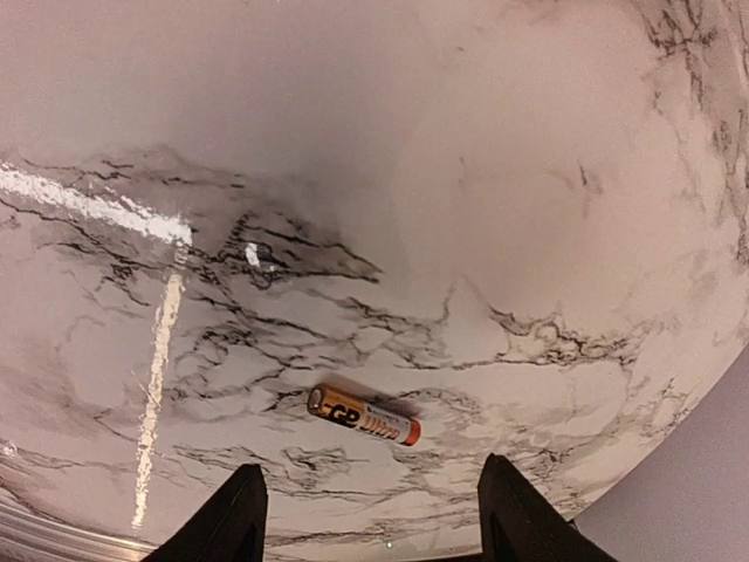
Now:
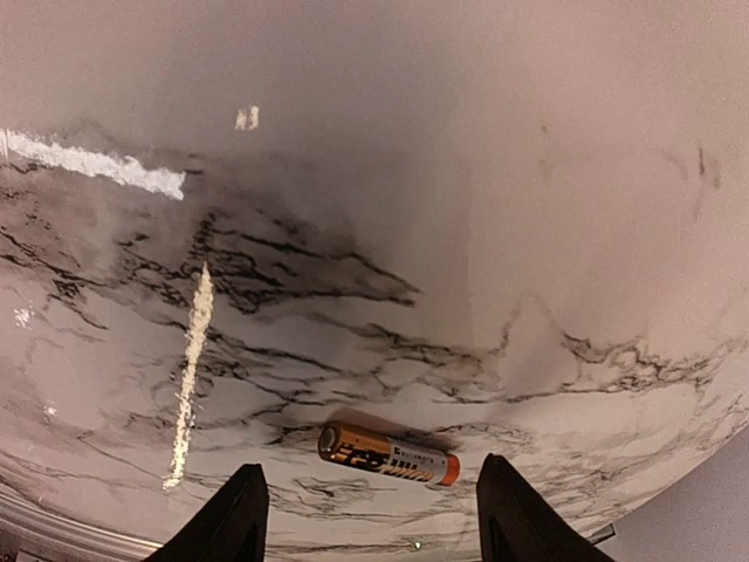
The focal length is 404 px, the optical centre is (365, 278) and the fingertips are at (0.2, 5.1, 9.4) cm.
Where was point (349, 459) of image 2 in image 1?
[332, 413]
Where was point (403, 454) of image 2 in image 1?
[374, 413]
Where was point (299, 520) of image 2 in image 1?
[283, 500]
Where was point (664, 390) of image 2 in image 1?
[590, 366]
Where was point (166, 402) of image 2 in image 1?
[186, 372]
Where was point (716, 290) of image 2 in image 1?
[618, 276]
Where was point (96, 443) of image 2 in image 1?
[111, 422]
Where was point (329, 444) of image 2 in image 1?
[316, 402]
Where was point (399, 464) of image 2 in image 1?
[372, 420]
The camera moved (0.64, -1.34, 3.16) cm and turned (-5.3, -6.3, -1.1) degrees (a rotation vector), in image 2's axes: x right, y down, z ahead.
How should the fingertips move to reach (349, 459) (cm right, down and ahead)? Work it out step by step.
Match in image 1: (332, 413)
Lens distortion: small
With the camera's turn undone = (332, 413) rotated by (5.3, 6.3, 1.1) degrees = (375, 372)
Shift in y = 372 - 459 = -87 px
Pixels from centre = 372 - 278 = 94 px
Depth = (focal length * move down - pixels from centre * move ahead) / shift = (404 * (-1.34) - 94 * 3.16) / (-87) = (-541.36 - 297.04) / (-87) = -838.4 / (-87) = 9.6 cm
Right of the camera: about -0.4 cm
Down from the camera: about 4.6 cm
Offset = (right, down, depth) - fingertips = (-0.4, 4.6, 9.6) - (0.2, 5.1, 9.4) = (-0.6, -0.5, 0.2) cm
Between the fingers? yes
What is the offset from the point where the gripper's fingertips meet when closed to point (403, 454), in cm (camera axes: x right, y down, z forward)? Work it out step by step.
Match in image 1: (374, 413)
Lens distortion: small
With the camera's turn undone = (374, 413) rotated by (5.3, 6.3, 1.1) degrees = (416, 374)
Shift in y = 374 - 454 = -80 px
Pixels from centre = 374 - 278 = 96 px
Depth = (focal length * move down - pixels from centre * move ahead) / shift = (404 * (-1.34) - 96 * 3.16) / (-80) = (-541.36 - 303.36) / (-80) = -844.72 / (-80) = 10.6 cm
Right of the camera: about 1.1 cm
Down from the camera: about 5.0 cm
Offset = (right, down, depth) - fingertips = (1.1, 5.0, 10.6) - (0.2, 5.1, 9.4) = (0.9, -0.1, 1.2) cm
Between the fingers? maybe
